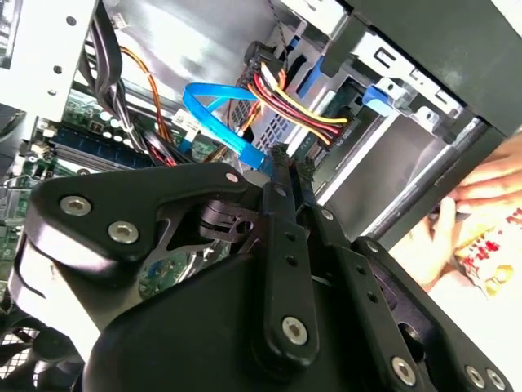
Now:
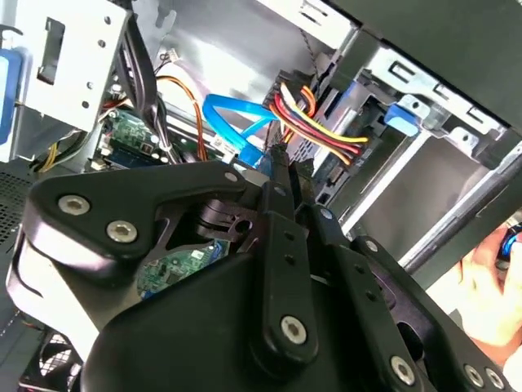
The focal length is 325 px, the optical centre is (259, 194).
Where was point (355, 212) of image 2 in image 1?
[329, 188]
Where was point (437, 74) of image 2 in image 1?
[415, 60]
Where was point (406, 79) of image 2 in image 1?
[388, 64]
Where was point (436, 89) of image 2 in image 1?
[412, 73]
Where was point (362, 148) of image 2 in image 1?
[342, 128]
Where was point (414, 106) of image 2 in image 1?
[389, 88]
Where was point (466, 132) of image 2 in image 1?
[430, 111]
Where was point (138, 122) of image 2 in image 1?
[84, 97]
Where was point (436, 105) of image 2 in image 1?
[408, 87]
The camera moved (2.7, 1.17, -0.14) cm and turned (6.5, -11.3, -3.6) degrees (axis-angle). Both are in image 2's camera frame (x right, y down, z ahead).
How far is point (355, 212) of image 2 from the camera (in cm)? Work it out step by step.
Match in image 1: (329, 188)
Lens distortion: small
With the camera's turn undone = (329, 188) rotated by (-6.5, 11.3, 3.6) degrees = (400, 233)
Disparity in x = 400 - 355 = 45 px
Pixels from centre = 400 - 259 = 141 px
Depth = (focal length × move right - pixels from centre × move ahead) / disparity = (325 × 2.7 - 141 × (-0.14)) / 45 = (877.5 - (-19.74)) / 45 = 897.24 / 45 = 19.9 cm
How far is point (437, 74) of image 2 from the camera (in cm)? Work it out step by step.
Match in image 1: (415, 60)
Lens distortion: small
With the camera's turn undone = (415, 60) rotated by (-6.5, 11.3, 3.6) degrees = (503, 100)
Disparity in x = 503 - 437 = 66 px
Pixels from centre = 503 - 259 = 244 px
Depth = (focal length × move right - pixels from centre × move ahead) / disparity = (325 × 2.7 - 244 × (-0.14)) / 66 = (877.5 - (-34.16)) / 66 = 911.66 / 66 = 13.8 cm
